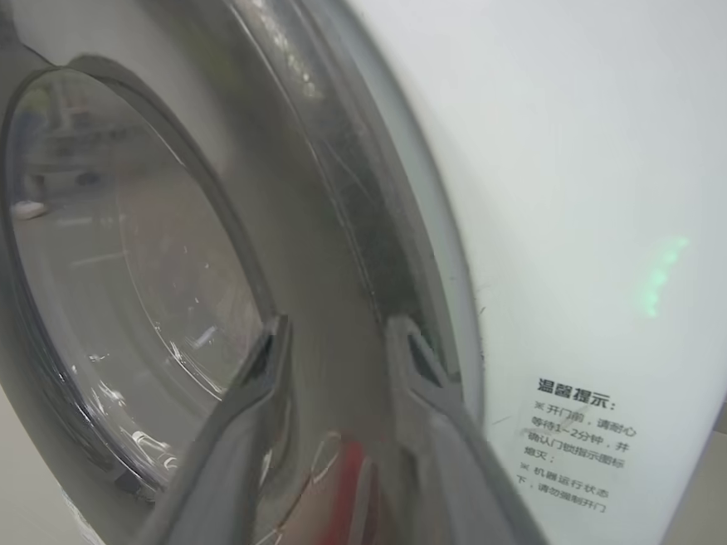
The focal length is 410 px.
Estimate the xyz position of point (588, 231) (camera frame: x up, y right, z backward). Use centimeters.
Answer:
(0.9, 5.1, -9.5)

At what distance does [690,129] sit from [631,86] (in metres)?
0.01

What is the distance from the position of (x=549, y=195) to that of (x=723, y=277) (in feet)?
0.12

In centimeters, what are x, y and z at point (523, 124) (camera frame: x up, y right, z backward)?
(3.4, 3.6, -9.4)

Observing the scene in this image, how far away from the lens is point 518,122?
0.308 ft

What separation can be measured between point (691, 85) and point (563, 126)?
23 mm

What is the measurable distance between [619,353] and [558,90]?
0.06m

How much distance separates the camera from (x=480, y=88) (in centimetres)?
9.5

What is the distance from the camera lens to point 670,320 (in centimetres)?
9.4

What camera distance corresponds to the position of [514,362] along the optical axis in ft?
0.37

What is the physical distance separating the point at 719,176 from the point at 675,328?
3.3 centimetres

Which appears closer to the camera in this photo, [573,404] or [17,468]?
[573,404]

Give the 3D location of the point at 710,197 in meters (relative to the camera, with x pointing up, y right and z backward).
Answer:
(0.015, 0.070, -0.085)

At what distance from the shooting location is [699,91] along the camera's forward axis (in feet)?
0.27

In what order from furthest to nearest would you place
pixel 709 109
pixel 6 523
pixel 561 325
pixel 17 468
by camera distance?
pixel 17 468
pixel 6 523
pixel 561 325
pixel 709 109

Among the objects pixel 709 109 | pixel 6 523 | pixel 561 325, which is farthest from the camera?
pixel 6 523

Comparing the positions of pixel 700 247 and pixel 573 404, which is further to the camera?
pixel 573 404

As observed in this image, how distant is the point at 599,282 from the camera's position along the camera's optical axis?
0.319 feet

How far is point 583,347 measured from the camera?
103 millimetres

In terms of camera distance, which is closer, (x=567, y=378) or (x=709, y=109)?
(x=709, y=109)

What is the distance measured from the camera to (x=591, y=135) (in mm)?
90

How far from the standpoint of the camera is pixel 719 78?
0.259 ft
